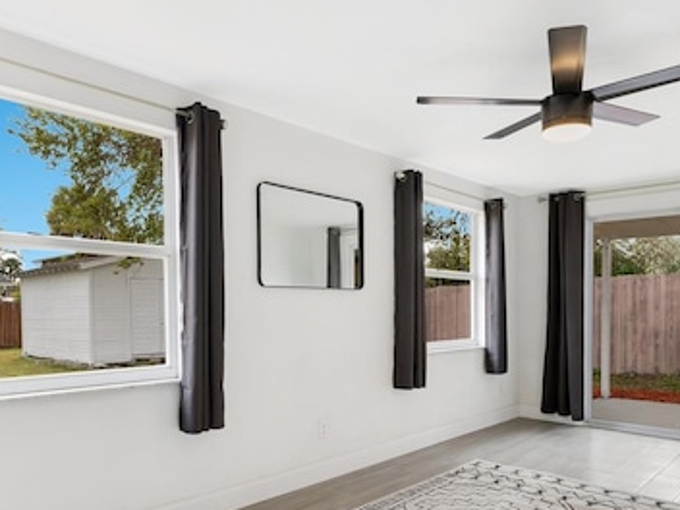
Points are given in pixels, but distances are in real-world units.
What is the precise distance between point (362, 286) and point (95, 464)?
2217 mm

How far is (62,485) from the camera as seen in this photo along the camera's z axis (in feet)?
8.63

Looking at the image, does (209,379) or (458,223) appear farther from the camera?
(458,223)

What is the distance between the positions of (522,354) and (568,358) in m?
0.62

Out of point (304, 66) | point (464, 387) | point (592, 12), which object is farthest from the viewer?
point (464, 387)

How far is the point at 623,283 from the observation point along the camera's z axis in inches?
234

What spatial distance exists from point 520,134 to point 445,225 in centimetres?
150

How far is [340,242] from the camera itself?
4184 millimetres

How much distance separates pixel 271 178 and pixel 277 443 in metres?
1.69

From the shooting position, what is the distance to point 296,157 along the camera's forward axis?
391 centimetres

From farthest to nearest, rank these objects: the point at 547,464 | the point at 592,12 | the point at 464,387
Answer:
the point at 464,387, the point at 547,464, the point at 592,12

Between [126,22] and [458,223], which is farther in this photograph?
[458,223]

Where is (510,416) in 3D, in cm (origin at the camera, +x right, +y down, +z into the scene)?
(182, 173, 595)

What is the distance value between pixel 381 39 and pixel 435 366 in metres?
3.03

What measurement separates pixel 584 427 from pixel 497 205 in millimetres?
2336

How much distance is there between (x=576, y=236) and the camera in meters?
5.71

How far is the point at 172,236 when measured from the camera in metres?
3.24

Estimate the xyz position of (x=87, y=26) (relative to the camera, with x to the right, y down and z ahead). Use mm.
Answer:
(-1105, -991, 2660)

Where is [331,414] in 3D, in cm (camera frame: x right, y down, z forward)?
(-6, 113, 397)

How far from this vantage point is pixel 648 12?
245 cm

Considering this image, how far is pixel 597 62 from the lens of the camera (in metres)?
2.92

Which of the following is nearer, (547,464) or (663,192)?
(547,464)

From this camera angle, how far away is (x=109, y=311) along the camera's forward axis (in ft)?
10.0
